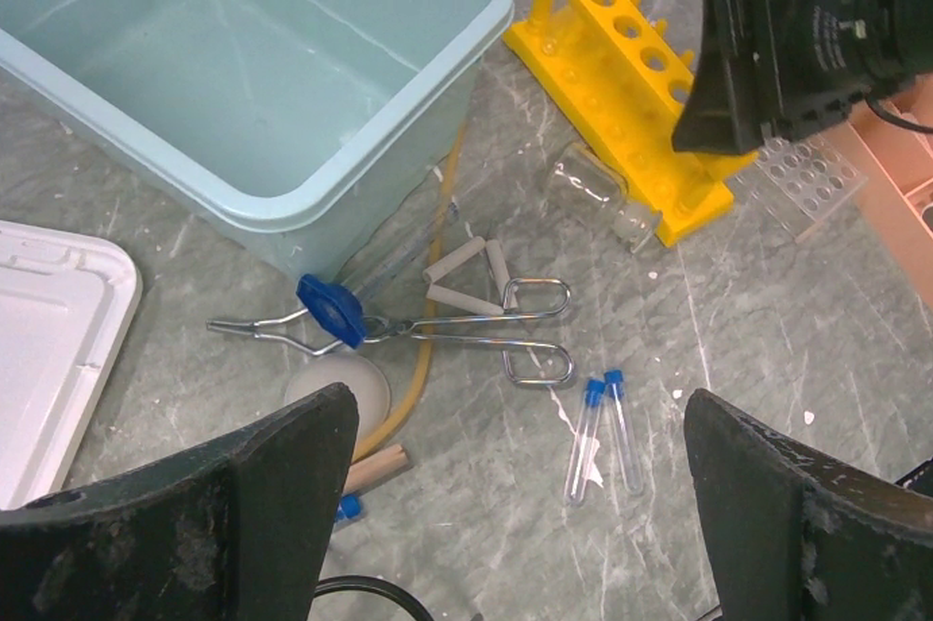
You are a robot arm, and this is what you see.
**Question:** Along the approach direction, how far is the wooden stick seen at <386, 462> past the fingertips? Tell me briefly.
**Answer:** Around 8.0cm forward.

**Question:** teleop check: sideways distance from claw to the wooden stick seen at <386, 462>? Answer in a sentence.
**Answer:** My estimate is 9.1cm to the left.

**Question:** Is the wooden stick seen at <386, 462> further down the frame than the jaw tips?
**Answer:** Yes.

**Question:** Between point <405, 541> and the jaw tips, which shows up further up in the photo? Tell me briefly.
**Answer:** The jaw tips are further up in the photo.

